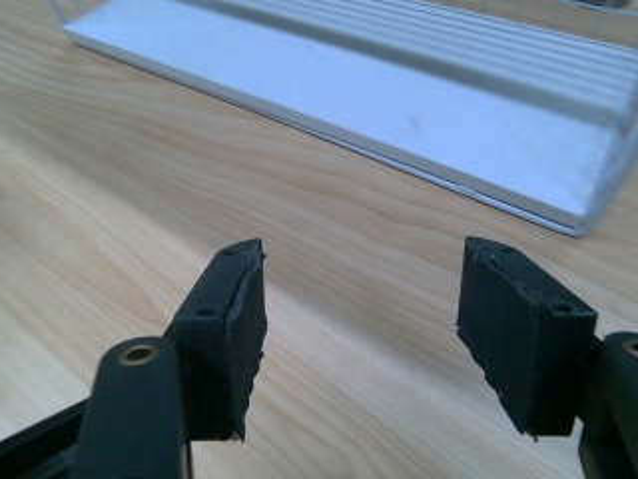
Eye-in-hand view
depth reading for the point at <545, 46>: 29cm
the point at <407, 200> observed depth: 23cm
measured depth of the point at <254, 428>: 17cm
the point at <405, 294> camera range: 20cm
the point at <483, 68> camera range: 28cm
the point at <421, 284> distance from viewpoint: 20cm
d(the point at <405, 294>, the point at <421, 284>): 1cm
